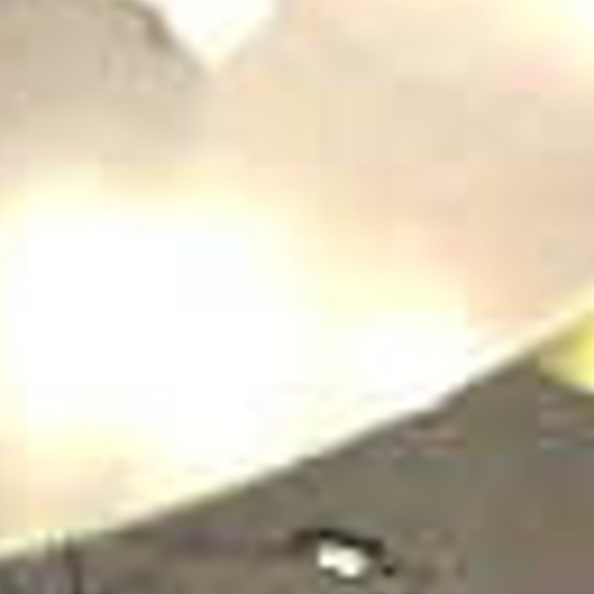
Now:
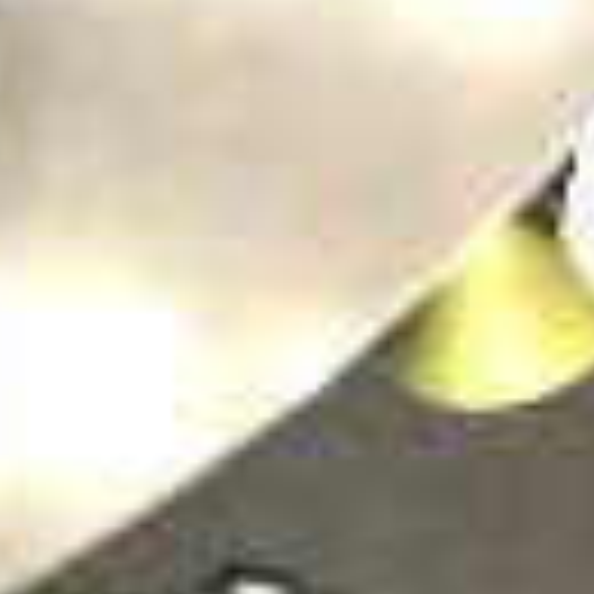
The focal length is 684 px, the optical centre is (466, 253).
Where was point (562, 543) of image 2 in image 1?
out of view
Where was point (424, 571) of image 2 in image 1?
[507, 562]
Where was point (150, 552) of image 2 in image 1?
[260, 502]
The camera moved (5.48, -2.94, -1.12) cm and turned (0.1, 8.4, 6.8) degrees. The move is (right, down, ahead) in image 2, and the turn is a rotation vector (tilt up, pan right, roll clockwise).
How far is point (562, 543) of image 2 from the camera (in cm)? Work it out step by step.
Match in image 1: out of view, so can't triangulate
Depth by eye ≈ 174.7 cm
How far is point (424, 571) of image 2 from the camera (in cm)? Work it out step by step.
Match in image 1: (507, 562)
Lens distortion: too large to triangulate
Depth by eye ≈ 146.9 cm
